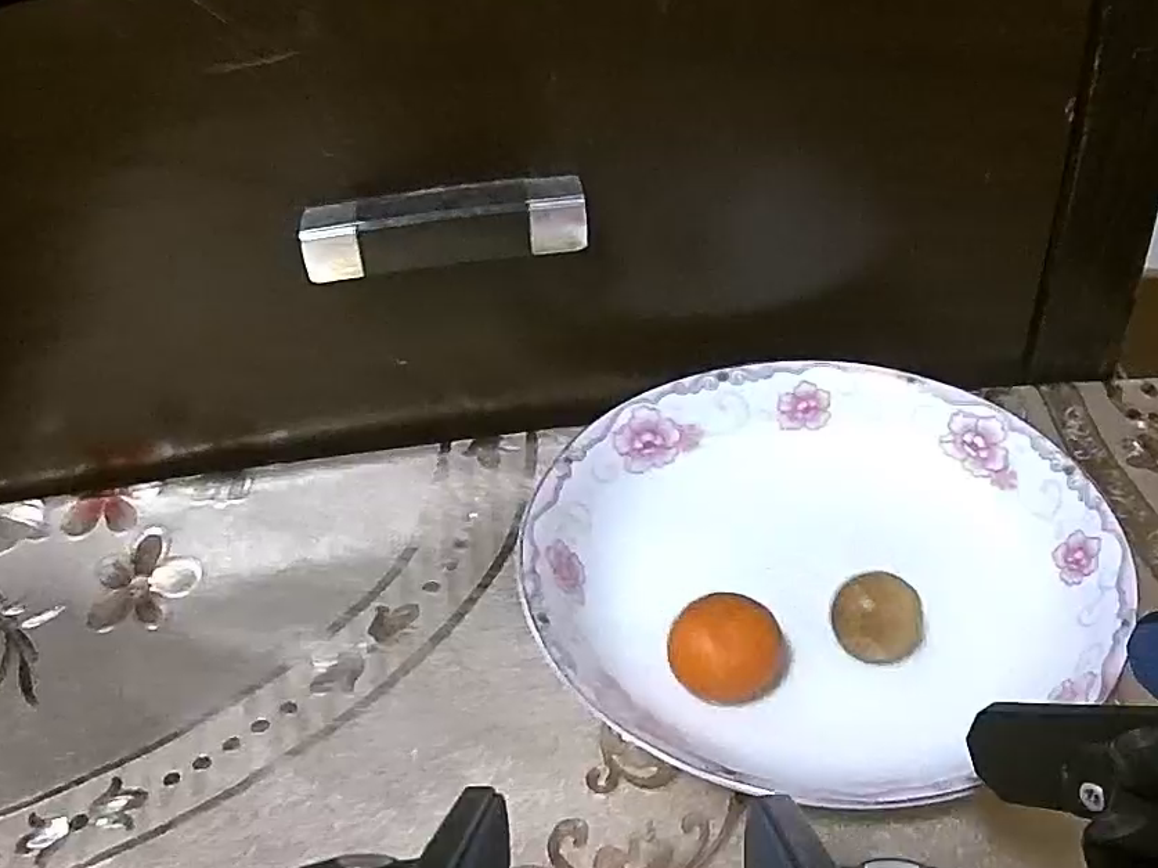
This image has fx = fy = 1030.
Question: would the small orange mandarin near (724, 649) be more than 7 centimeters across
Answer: Nope

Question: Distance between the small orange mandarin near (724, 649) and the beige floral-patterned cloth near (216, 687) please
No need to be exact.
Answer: The Euclidean distance from the small orange mandarin near (724, 649) to the beige floral-patterned cloth near (216, 687) measures 15 centimeters.

